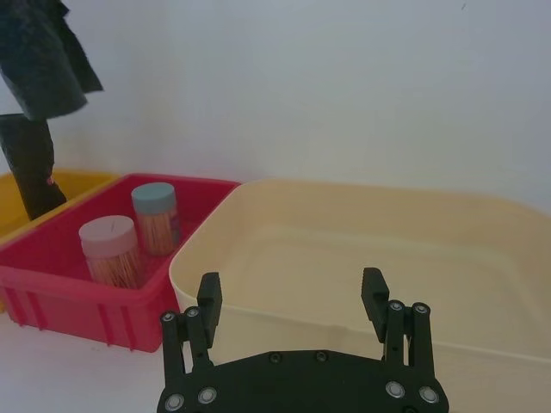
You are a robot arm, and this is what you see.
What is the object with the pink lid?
A container of toothpicks.
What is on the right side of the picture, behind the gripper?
It is a large, empty cream plastic tub.
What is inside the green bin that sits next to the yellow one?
That bin is red, not green; it holds two lidded containers.
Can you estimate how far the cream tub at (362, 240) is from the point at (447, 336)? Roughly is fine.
0.16 m
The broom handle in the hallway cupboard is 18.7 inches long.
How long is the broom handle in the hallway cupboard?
18.7 inches.
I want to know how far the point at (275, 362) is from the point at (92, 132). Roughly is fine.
0.51 m
